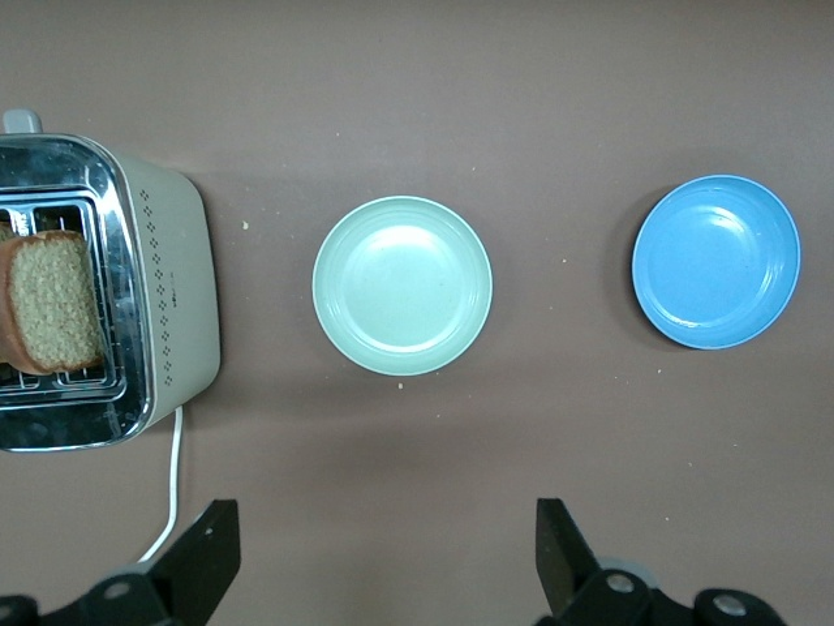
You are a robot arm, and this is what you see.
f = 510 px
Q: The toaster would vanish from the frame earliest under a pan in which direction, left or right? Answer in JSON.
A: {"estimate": "right"}
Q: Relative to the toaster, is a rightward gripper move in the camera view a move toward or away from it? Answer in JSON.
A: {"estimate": "away from"}
